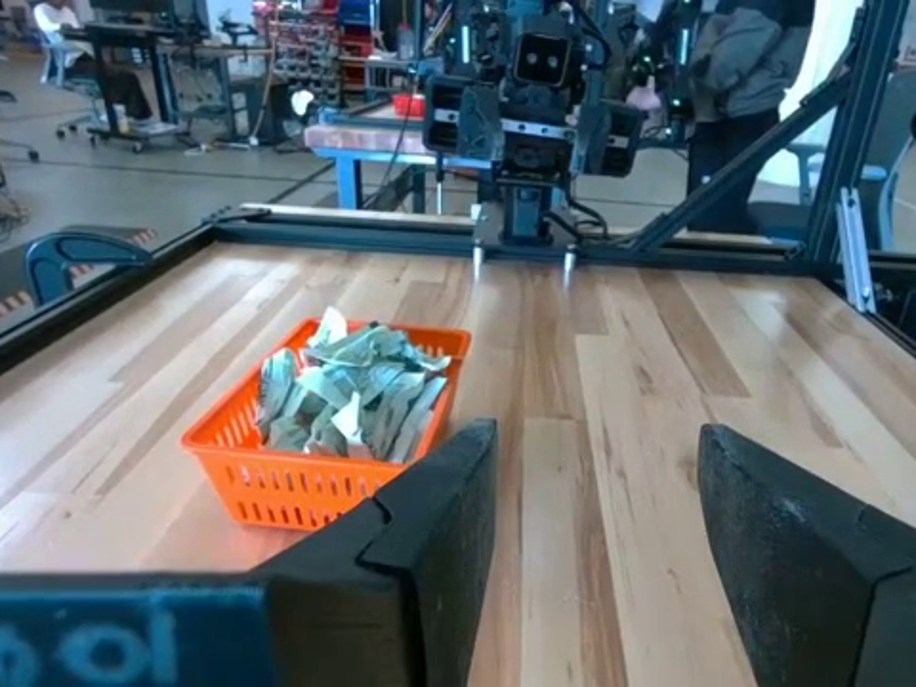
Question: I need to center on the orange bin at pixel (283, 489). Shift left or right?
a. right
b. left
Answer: b. left

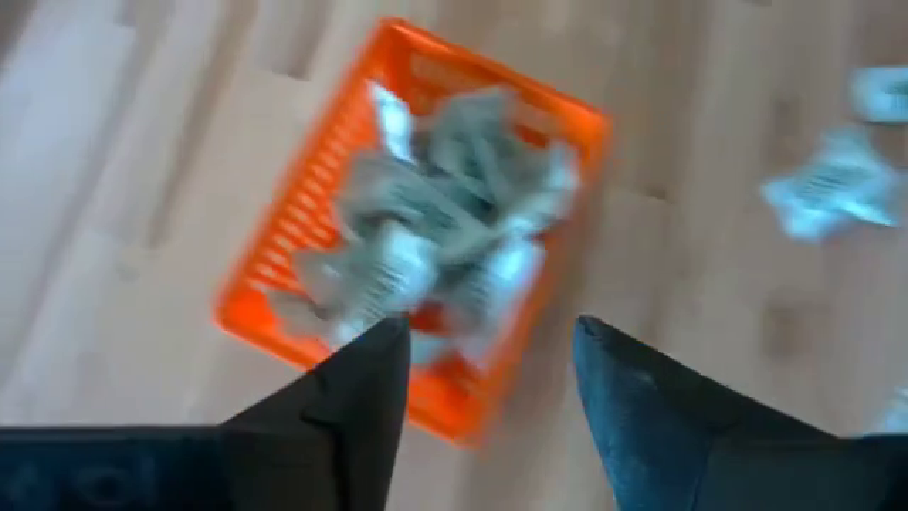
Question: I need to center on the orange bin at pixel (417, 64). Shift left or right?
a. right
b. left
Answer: b. left

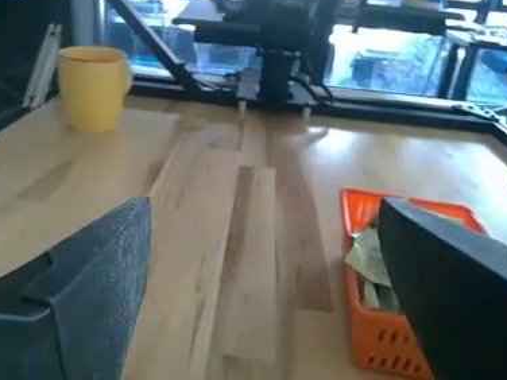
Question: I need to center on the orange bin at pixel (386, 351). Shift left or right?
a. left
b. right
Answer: b. right

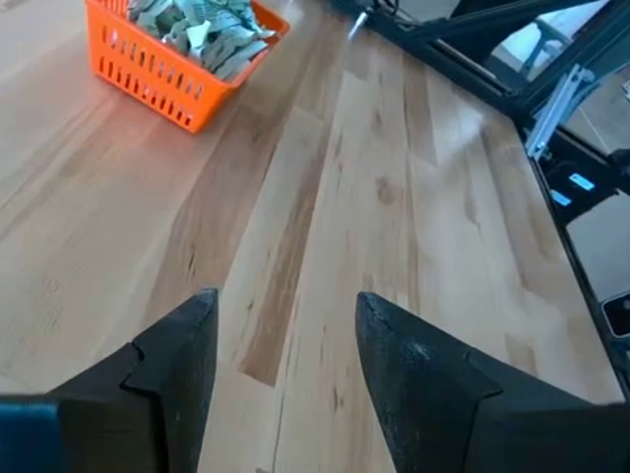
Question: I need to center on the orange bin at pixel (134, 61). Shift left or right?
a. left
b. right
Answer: a. left

